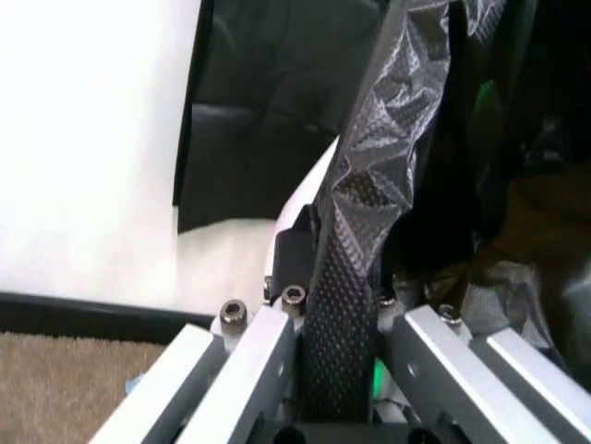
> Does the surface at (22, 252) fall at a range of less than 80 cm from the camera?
yes
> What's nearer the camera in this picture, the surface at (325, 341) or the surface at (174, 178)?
the surface at (325, 341)
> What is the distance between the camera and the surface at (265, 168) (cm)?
36.1 cm
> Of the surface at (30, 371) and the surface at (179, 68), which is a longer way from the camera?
the surface at (30, 371)
